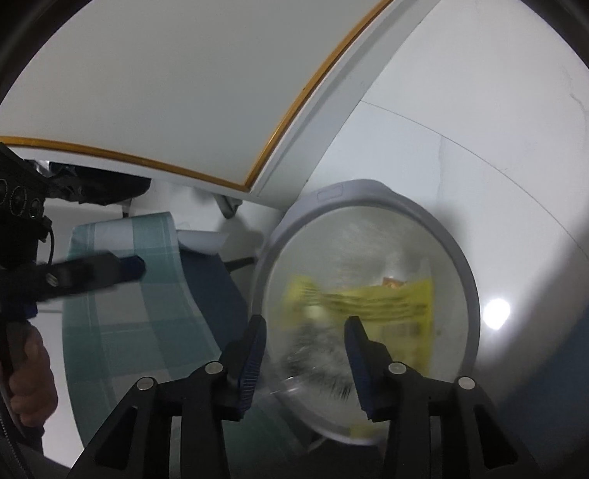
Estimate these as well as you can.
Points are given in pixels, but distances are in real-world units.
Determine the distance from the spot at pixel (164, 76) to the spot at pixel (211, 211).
54.0 cm
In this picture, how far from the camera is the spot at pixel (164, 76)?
22.1 cm
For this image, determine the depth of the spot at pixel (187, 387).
6.1 cm
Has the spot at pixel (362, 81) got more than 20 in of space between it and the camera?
Nope
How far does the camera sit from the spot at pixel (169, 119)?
26.8 cm
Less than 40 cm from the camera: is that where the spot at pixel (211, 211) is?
Nope
